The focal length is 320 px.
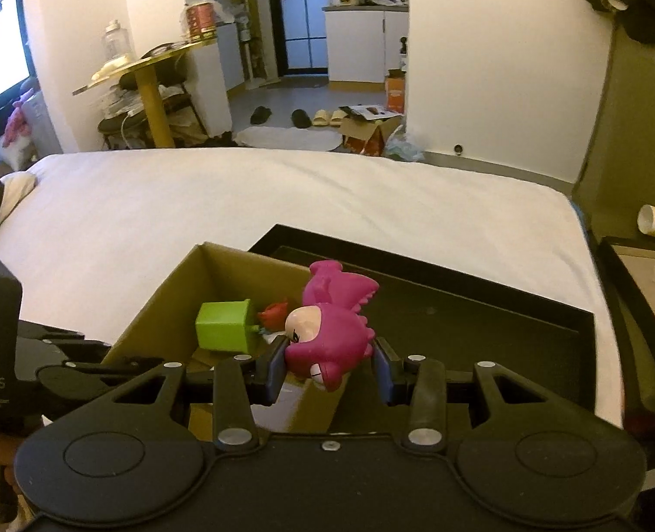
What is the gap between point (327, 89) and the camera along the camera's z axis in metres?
2.44

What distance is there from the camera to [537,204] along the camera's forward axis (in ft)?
1.49

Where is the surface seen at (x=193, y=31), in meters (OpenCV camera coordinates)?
(-0.463, -0.806, 0.831)

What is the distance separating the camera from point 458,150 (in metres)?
1.39

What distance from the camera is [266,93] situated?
101.52 inches

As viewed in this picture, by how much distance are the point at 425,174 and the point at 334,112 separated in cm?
155.2

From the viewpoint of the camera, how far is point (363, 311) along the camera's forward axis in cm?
34.8

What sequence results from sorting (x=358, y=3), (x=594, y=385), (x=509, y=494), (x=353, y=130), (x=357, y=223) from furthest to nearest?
(x=358, y=3), (x=353, y=130), (x=357, y=223), (x=594, y=385), (x=509, y=494)

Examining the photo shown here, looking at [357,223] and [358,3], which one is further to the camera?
[358,3]

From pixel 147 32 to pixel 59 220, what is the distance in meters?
1.49

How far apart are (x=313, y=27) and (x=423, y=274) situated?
10.521 feet

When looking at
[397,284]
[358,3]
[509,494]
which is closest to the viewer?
[509,494]

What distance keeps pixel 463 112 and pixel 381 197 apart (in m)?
1.09

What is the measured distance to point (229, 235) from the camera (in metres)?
0.46

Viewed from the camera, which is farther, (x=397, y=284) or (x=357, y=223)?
(x=357, y=223)

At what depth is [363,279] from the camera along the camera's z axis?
0.498 ft

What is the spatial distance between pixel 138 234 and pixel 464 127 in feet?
4.55

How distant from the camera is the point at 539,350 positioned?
28.4 centimetres

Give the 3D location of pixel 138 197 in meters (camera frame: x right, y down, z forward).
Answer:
(-0.393, -0.143, 0.579)

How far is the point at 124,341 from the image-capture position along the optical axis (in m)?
0.22

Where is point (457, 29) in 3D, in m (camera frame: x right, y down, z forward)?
(0.532, -0.978, 0.993)

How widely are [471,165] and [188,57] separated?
5.115 ft

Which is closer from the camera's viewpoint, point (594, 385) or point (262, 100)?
point (594, 385)
